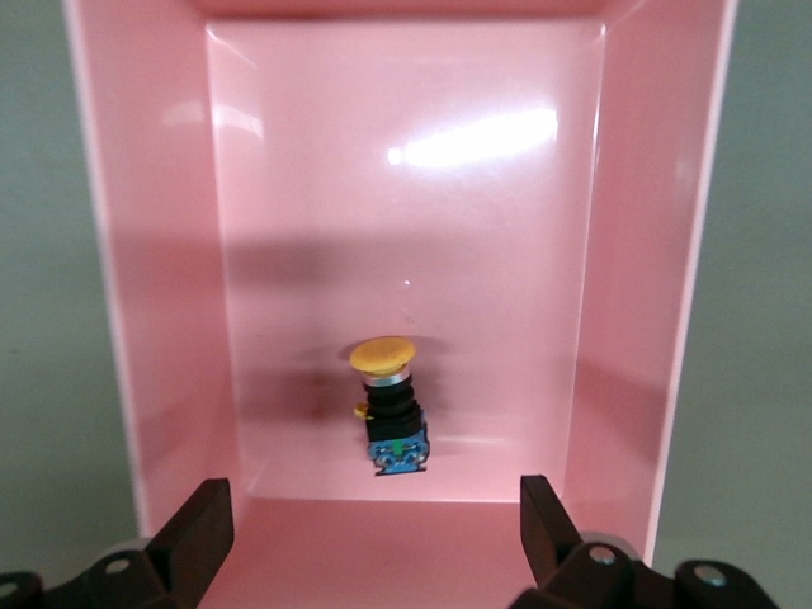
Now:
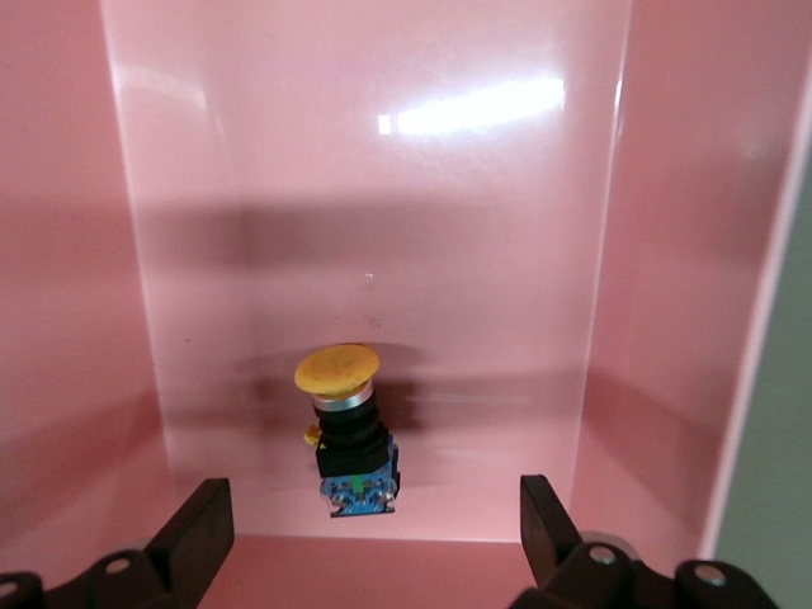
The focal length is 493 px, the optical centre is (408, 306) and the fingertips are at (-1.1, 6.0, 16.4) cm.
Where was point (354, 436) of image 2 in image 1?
[395, 407]
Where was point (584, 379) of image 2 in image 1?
[574, 365]
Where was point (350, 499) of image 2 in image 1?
[391, 460]
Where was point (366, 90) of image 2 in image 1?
[405, 142]
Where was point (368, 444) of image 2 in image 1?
[406, 414]
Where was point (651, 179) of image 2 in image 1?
[619, 206]
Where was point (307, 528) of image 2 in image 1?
[355, 486]
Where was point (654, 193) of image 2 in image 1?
[621, 216]
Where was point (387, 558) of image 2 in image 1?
[419, 513]
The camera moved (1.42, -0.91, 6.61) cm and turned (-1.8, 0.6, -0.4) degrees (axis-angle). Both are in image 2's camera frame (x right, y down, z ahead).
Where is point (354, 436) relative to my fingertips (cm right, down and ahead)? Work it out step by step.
Same point in image 1: (395, 407)
Lens distortion: small
With the camera's turn undone = (395, 407) rotated by (1.8, -0.6, 0.4) degrees = (389, 391)
Shift in y = 391 - 436 = -45 px
Pixels from centre = 391 - 306 = 85 px
Depth = (focal length * move down - pixels from centre * move ahead) / shift = (493 * (-0.91) - 85 * 6.61) / (-45) = (-448.63 - 561.85) / (-45) = -1010.48 / (-45) = 22.5 cm
Right of the camera = (x - centre x) * depth / focal length = (354 - 408) * 22.5 / 493 = -2.5 cm
Down from the camera = (y - centre y) * depth / focal length = (436 - 306) * 22.5 / 493 = 5.9 cm
From the fingertips = (right, down, depth) - fingertips = (-2.5, 5.9, 22.5) - (-1.1, 6.0, 16.4) = (-1.4, -0.1, 6.1) cm
If I closed now, would that point be between the fingertips? no
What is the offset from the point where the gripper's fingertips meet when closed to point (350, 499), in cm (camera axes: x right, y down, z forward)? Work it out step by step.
Same point in image 1: (391, 460)
Lens distortion: small
With the camera's turn undone = (391, 460) rotated by (1.8, -0.6, 0.4) degrees = (385, 443)
Shift in y = 443 - 499 = -56 px
Pixels from centre = 443 - 306 = 137 px
Depth = (focal length * move down - pixels from centre * move ahead) / shift = (493 * (-0.91) - 137 * 6.61) / (-56) = (-448.63 - 905.57) / (-56) = -1354.2 / (-56) = 24.2 cm
Right of the camera = (x - centre x) * depth / focal length = (350 - 408) * 24.2 / 493 = -2.8 cm
Down from the camera = (y - centre y) * depth / focal length = (499 - 306) * 24.2 / 493 = 9.5 cm
From the fingertips = (right, down, depth) - fingertips = (-2.8, 9.5, 24.2) - (-1.1, 6.0, 16.4) = (-1.7, 3.5, 7.8) cm
If I closed now, would that point be between the fingertips? no
